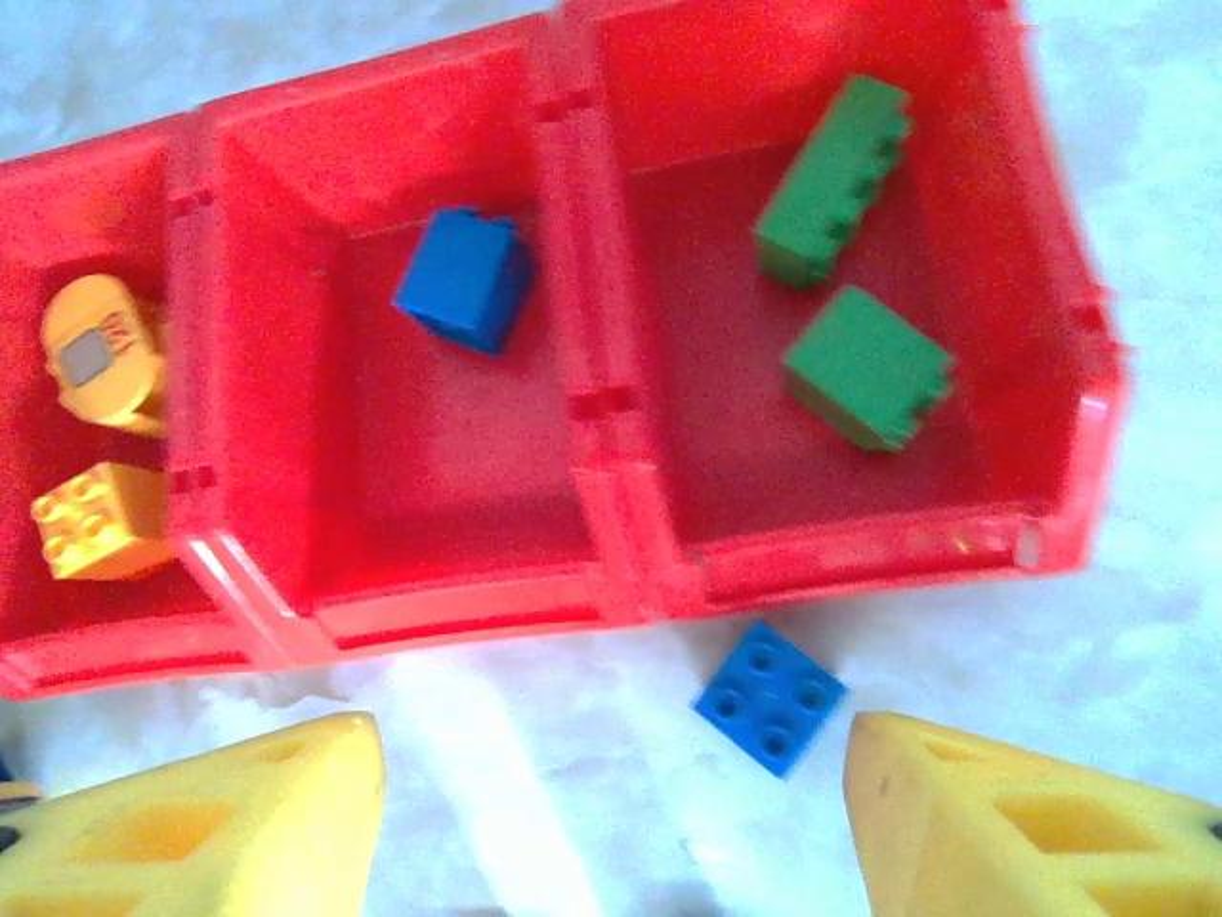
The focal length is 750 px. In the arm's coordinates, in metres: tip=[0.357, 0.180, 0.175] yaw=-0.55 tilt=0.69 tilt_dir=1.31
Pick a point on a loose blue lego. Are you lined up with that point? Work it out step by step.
Loose blue lego: at (768, 696)
Where the gripper would land if lowered vertically: (715, 679)
Offset right in the image ≈ 0.015 m
Offset up in the image ≈ -0.004 m
Image right, in the arm's axes = (cos(yaw), sin(yaw)) = (cos(-0.55), sin(-0.55)) = (0.853, -0.523)
Image up, in the arm's axes = (-sin(yaw), cos(yaw)) = (0.523, 0.853)
Move = offset right * image right + offset up * image up = 0.015 * (0.853, -0.523) + (-0.004) * (0.523, 0.853) = (0.011, -0.011) m
New position = tip + move = (0.357, 0.180) + (0.011, -0.011) = (0.368, 0.169) m
Length of the move = sqrt(0.011^2 + (-0.011)^2) = 0.016 m
Lined up (within 0.02 m)? 0.016 < 0.02, so yes
